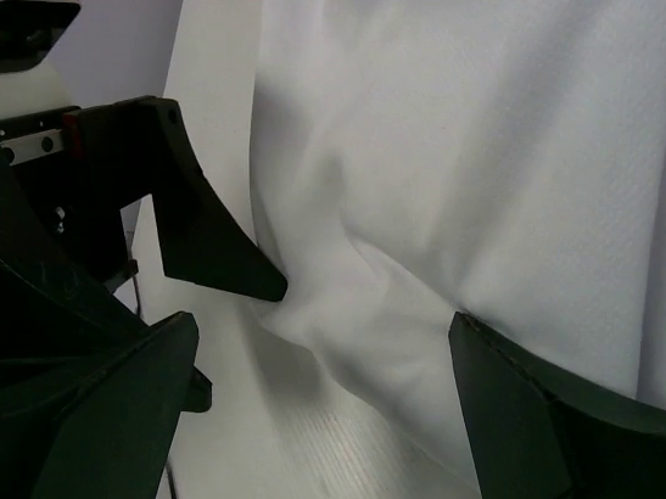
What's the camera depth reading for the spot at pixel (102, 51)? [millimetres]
616mm
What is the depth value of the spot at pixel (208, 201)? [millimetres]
257mm
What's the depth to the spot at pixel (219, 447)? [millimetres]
329mm
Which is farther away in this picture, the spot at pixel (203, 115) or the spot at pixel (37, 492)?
the spot at pixel (203, 115)
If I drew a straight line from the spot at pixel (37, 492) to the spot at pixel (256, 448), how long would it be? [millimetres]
223mm
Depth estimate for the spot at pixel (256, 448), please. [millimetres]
279mm
